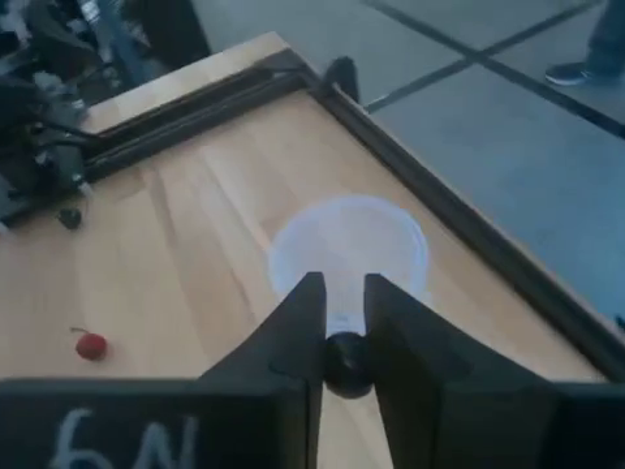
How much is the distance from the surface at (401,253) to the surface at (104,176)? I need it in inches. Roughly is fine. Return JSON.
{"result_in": 16}
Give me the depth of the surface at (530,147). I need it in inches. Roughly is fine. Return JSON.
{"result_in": 62}
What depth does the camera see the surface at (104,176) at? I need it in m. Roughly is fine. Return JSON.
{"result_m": 0.52}
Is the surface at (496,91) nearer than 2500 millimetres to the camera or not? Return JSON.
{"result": true}
